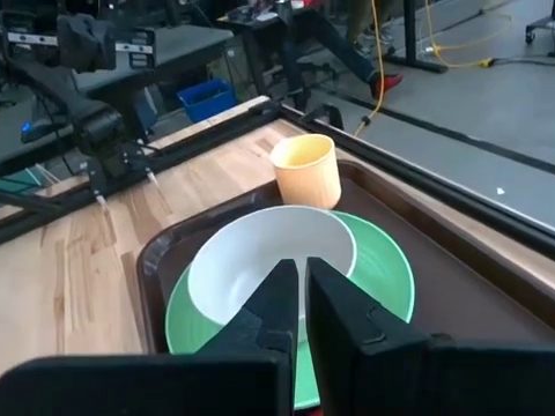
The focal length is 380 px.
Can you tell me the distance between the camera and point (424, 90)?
292.7cm

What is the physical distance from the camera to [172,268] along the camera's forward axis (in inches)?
19.59

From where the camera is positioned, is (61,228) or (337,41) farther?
(337,41)

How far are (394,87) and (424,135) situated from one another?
0.91 m

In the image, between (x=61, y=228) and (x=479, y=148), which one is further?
(x=479, y=148)

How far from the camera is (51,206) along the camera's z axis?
69.5 cm

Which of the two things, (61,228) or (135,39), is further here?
(61,228)

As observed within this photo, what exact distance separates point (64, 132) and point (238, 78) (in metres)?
2.67

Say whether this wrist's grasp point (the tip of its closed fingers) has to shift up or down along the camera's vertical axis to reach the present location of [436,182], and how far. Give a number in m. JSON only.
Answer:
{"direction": "up", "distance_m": 0.053}

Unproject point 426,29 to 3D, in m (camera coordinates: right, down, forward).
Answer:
(1.525, -1.840, 3.902)

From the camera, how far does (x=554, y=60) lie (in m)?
2.79

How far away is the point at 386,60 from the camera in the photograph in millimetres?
3593

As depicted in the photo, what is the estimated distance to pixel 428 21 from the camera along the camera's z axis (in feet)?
13.04

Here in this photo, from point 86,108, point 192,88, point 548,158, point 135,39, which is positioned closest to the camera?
point 135,39

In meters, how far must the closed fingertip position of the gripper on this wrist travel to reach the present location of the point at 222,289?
0.31

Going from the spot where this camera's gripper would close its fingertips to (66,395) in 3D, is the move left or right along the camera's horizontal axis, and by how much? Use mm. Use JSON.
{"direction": "left", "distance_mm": 26}

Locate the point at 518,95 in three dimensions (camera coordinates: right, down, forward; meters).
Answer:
(1.591, -0.746, 2.527)

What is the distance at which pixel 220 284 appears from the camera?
400 millimetres

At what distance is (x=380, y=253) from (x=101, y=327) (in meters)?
0.34

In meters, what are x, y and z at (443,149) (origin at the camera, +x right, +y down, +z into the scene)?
(0.966, -0.341, 2.223)

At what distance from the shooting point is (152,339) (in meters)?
0.39

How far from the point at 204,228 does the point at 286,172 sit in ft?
0.53

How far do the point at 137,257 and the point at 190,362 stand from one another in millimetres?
554

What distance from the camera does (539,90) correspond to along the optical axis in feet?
8.25

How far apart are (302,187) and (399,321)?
16.75 inches

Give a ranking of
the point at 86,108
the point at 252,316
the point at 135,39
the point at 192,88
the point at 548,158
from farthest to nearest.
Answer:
the point at 192,88, the point at 548,158, the point at 86,108, the point at 135,39, the point at 252,316

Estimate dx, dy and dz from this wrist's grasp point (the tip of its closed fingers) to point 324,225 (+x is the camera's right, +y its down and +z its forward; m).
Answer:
(0.046, 0.001, 0.311)
